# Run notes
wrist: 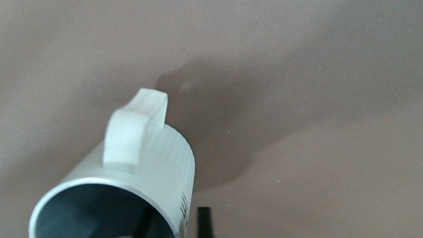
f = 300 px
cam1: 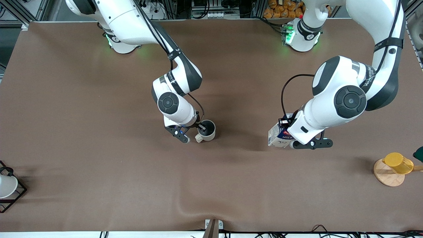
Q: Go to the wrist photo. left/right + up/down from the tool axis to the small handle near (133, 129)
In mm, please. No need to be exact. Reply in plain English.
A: To line the gripper up with the small handle near (133, 129), it should move 20 mm to the left and 55 mm up.
